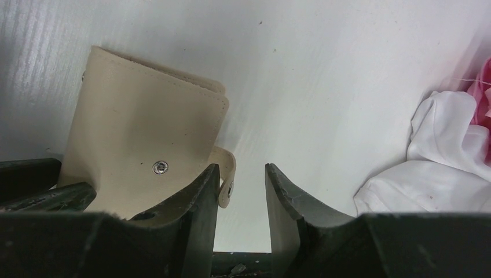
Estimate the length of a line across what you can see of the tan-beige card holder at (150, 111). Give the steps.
True size ≈ 9.3 cm
Edge pixels: (72, 123), (235, 164)
Size in pixels = √((235 - 72)² + (164 - 123)²) = 168 px
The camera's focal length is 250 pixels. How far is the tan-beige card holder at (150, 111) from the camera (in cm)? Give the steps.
Depth = focal length · true size / size in pixels = 250 · 9.3 / 168 = 13.8 cm
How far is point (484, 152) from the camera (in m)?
0.254
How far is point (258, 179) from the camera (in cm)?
20.1
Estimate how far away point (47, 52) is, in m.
0.118
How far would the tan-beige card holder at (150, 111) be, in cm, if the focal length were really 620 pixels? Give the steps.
Depth = focal length · true size / size in pixels = 620 · 9.3 / 168 = 34.3 cm
